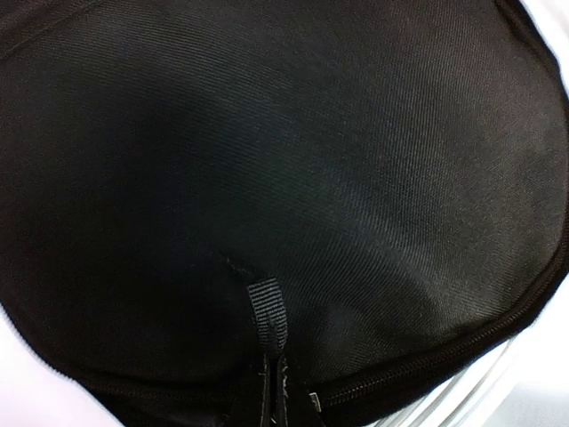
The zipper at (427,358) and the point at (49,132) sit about 0.17m from each other.
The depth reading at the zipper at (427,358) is 0.10m.
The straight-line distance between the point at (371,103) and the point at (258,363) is 0.09m.
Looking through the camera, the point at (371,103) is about 0.10m away.
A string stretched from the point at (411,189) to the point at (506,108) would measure 0.07m.
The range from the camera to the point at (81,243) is 0.09m.
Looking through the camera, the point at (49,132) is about 0.09m away.
